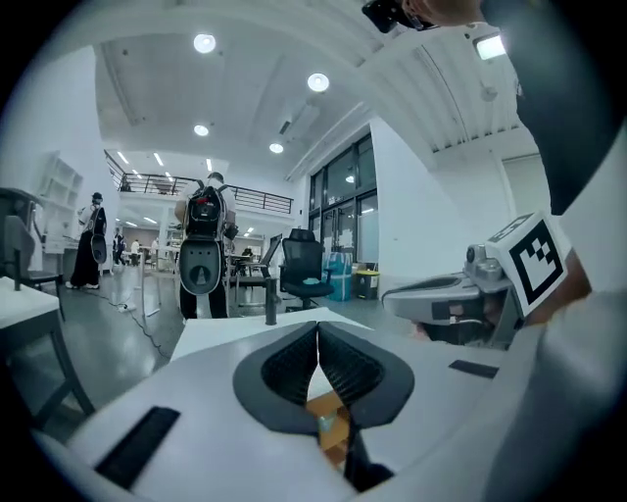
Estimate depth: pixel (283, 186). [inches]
Roughly 253.9 in.
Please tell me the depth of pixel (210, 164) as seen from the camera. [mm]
Pixel (210, 164) sits about 4917 mm away.
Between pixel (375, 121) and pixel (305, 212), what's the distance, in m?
approx 3.880 m
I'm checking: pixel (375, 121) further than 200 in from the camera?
No
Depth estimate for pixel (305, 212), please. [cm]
Around 574.4 cm.
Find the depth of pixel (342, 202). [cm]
Around 429.8 cm.
